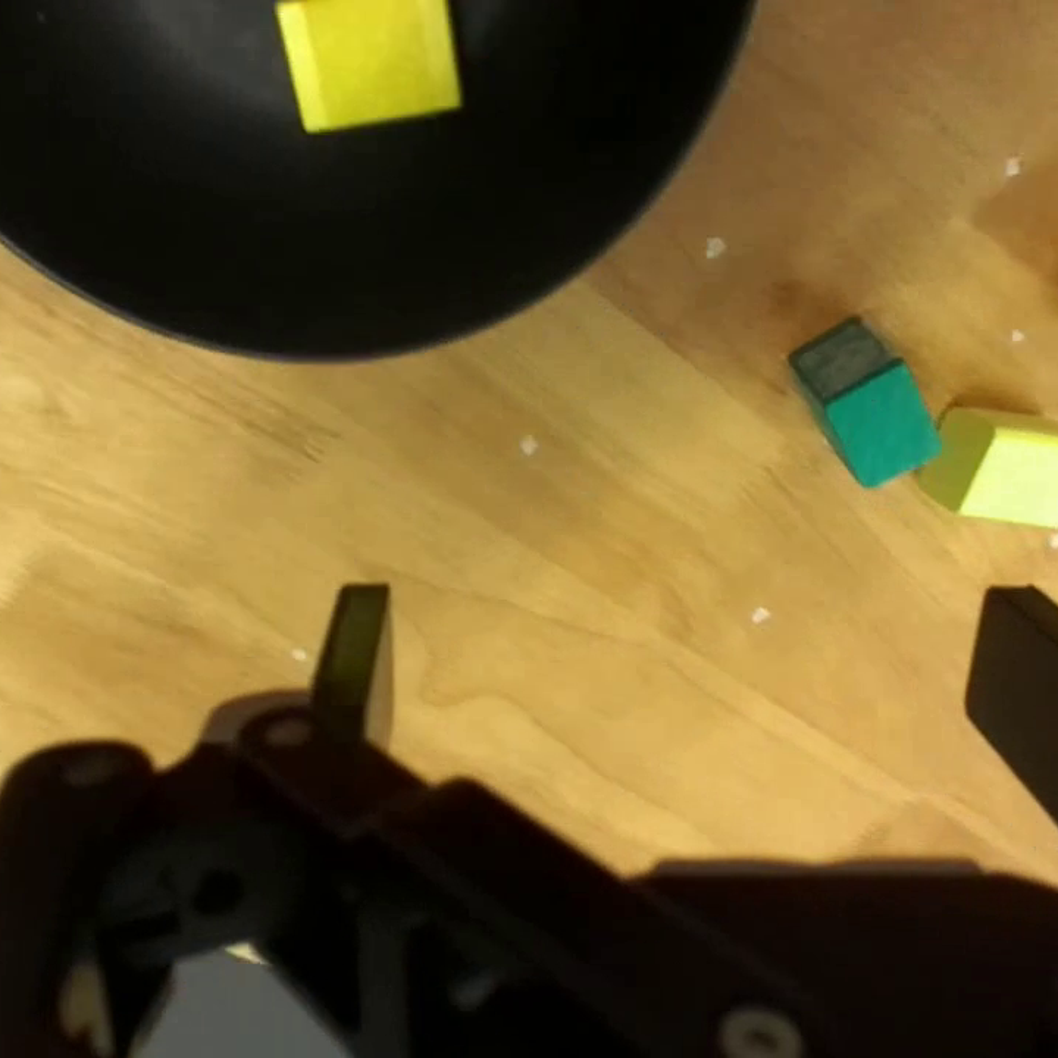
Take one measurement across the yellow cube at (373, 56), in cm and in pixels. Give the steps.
Actual size ≈ 3.6 cm
Edges: (289, 69), (453, 44)
Size in the image = sqrt((453 - 289)^2 + (69 - 44)^2) = 166 px
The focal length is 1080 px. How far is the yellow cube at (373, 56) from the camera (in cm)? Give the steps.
Depth = focal length * actual size / size in the image = 1080 * 3.6 / 166 = 23.4 cm
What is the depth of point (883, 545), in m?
0.353
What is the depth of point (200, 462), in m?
0.318
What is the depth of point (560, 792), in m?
0.405
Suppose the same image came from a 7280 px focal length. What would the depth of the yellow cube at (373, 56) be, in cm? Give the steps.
Depth = focal length * actual size / size in the image = 7280 * 3.6 / 166 = 157.9 cm
